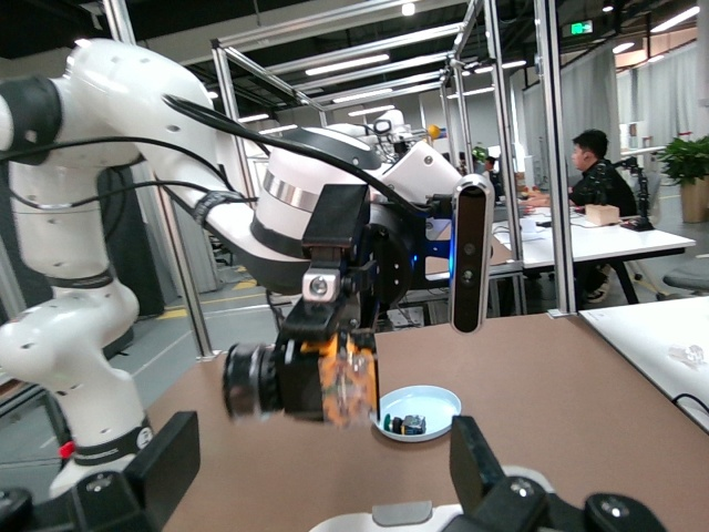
What distance is the switch at (x=327, y=381) from the camera at? Measure in inches.
10.3 inches.

What distance is the point at (x=296, y=449) from the camera at? Measure in inches.
33.4 inches.

What distance is the point at (x=239, y=379) from the camera at? Measure in inches.
10.8 inches.

